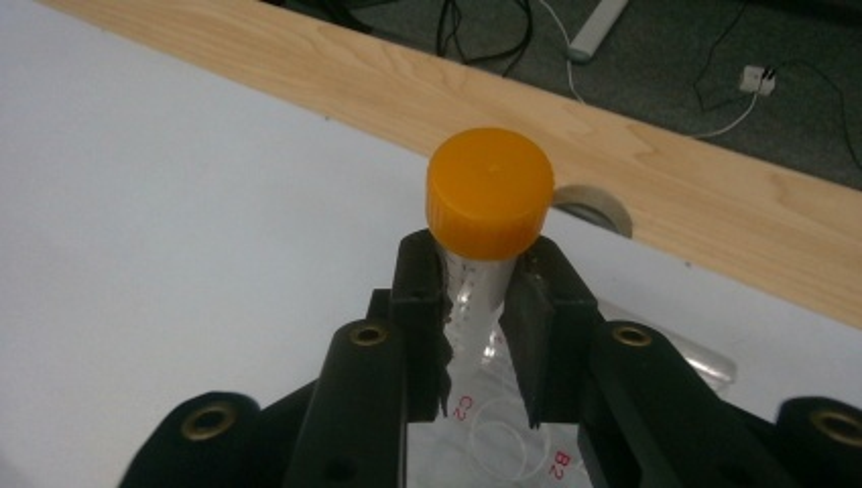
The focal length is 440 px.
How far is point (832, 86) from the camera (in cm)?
110.3
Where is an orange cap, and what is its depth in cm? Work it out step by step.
Location: (488, 190)
Opposite edges: (489, 129), (489, 259)
Size in pixels = 259 - 129 = 130 px
Real size ≈ 1.8 cm
Distance from the camera = focal length · real size / size in pixels = 440 · 1.8 / 130 = 6.1 cm
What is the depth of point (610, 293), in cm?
19.0
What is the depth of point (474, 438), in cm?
16.0
